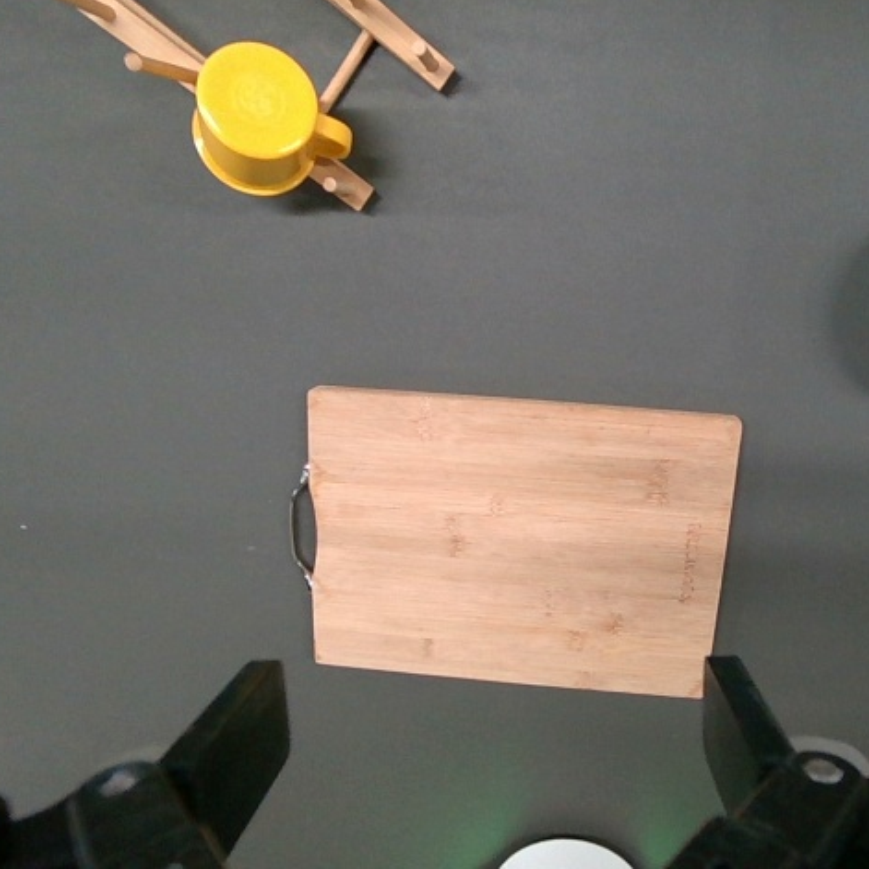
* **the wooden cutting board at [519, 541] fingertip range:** 400 mm.
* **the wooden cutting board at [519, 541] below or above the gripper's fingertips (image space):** Above.
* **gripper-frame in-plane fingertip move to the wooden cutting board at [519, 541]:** 9 mm to the left, 57 mm down.
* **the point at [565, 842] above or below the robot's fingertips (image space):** Below.
